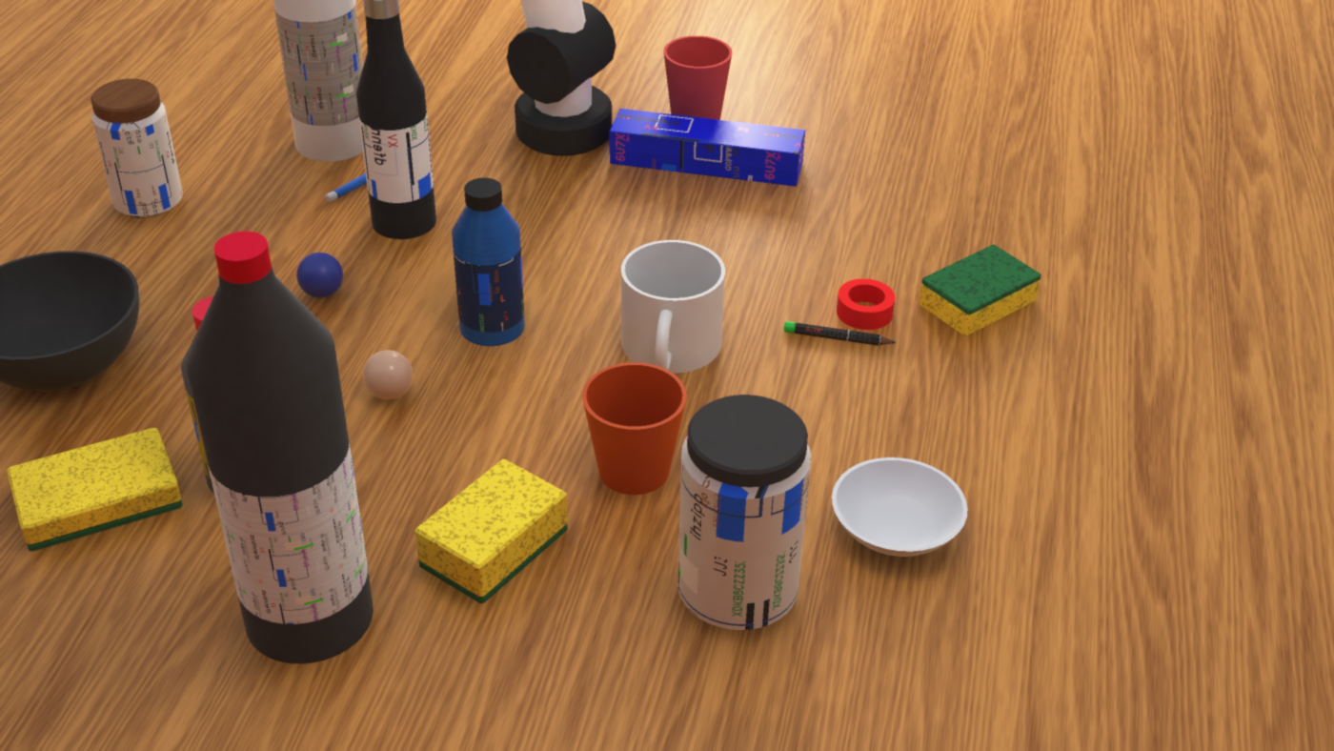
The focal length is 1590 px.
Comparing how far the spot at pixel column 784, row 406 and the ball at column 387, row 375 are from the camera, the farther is the ball at column 387, row 375.
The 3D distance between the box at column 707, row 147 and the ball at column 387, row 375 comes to 439 mm.
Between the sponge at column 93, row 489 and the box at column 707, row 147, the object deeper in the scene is the box.
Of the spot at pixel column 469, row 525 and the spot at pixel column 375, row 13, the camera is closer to the spot at pixel column 469, row 525.
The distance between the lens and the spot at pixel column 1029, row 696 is 1059 mm.
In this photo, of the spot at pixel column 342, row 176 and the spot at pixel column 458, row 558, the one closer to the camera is the spot at pixel column 458, row 558.
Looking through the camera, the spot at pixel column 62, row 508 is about 1146 mm away.
